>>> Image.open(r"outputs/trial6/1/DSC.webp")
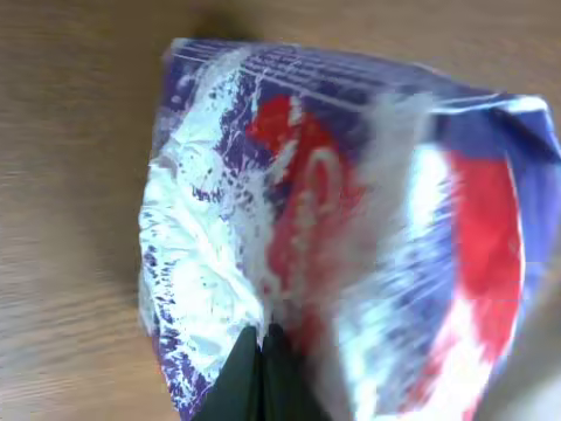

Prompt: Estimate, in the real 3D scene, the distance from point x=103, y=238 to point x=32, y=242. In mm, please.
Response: 29

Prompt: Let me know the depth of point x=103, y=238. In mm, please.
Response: 169

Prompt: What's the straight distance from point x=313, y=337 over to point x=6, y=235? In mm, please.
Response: 149

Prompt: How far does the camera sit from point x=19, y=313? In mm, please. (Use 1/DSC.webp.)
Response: 171

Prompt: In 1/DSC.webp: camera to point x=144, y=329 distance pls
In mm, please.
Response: 190

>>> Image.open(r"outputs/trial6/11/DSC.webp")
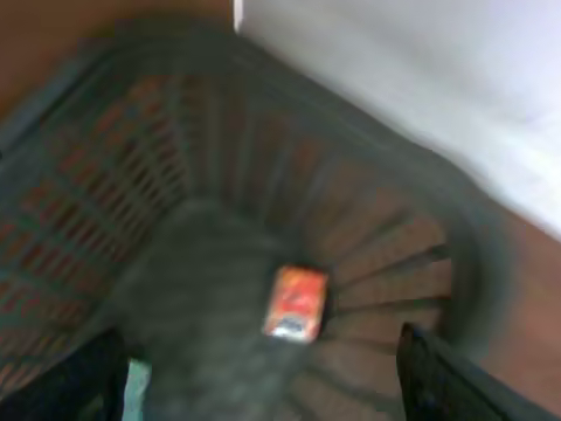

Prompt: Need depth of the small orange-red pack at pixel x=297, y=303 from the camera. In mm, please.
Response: 425

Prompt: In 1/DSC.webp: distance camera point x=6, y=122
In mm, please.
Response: 144

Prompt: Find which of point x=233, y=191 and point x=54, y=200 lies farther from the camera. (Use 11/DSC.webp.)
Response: point x=233, y=191

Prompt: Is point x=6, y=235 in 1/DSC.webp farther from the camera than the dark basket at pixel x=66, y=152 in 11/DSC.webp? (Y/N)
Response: N

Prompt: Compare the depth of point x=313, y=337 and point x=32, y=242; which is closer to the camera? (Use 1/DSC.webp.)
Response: point x=313, y=337

